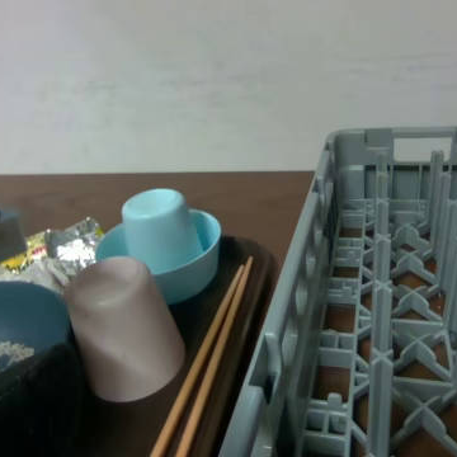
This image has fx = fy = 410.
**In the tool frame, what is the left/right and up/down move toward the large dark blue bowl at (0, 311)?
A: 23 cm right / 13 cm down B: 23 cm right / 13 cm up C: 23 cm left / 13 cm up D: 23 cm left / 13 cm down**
D

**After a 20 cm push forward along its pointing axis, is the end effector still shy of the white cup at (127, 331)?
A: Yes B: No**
B

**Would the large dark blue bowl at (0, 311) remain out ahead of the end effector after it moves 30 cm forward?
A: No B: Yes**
A

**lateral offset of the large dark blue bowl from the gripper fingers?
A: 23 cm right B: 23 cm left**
B

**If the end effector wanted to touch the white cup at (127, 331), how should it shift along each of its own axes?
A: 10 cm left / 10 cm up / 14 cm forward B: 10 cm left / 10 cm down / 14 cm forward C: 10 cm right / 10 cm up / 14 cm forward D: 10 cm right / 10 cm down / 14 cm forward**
B

